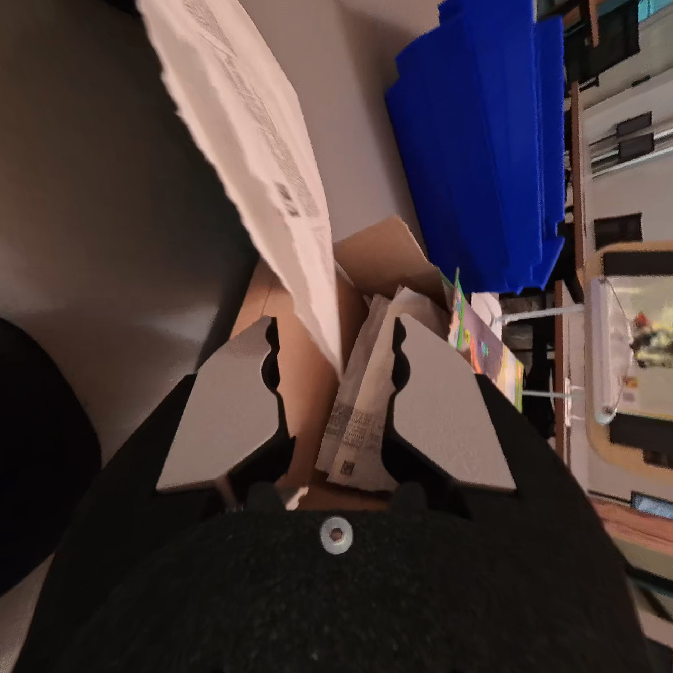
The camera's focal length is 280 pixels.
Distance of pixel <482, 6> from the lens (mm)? I'd estimate 249 millimeters.
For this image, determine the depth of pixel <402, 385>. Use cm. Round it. Close to 10 centimeters.
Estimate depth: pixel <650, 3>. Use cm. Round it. Roughly 362 centimeters from the viewpoint.
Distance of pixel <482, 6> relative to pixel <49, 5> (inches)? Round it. Roughly 13 inches in a straight line.
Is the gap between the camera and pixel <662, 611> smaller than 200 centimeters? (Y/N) N
